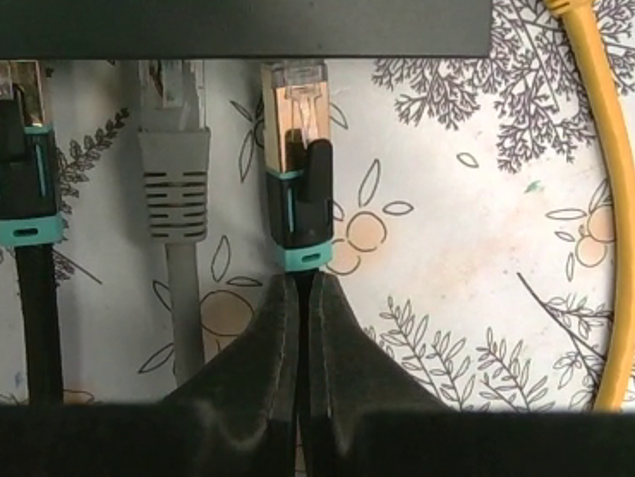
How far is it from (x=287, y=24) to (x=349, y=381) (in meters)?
0.06

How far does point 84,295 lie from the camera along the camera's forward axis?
145mm

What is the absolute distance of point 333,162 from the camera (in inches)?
5.82

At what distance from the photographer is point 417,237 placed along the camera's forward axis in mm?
157

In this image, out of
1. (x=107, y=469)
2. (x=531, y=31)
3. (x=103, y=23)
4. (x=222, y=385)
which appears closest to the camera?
(x=107, y=469)

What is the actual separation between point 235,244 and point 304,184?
2.5 centimetres

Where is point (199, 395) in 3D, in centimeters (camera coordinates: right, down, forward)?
(-1.4, 1.9, 8.2)

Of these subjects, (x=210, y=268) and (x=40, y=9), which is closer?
(x=40, y=9)

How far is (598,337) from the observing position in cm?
17.4

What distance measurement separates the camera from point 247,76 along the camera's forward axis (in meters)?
0.14

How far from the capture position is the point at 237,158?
14.4 cm

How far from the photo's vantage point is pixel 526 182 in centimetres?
15.8

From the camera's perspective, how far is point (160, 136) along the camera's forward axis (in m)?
0.13

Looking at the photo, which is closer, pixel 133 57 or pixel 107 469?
pixel 107 469

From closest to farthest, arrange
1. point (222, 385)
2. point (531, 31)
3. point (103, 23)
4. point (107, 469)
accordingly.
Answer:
point (107, 469), point (222, 385), point (103, 23), point (531, 31)

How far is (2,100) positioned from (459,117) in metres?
0.09

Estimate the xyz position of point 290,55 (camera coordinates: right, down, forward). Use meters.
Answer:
(-0.005, -0.032, 0.115)

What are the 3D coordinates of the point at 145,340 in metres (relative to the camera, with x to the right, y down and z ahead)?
(-0.038, 0.023, 0.151)

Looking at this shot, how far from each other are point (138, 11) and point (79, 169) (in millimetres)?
42

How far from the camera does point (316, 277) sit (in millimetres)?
139

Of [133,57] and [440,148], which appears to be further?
[440,148]

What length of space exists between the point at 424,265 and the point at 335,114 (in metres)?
0.04

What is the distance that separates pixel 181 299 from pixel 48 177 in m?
0.04
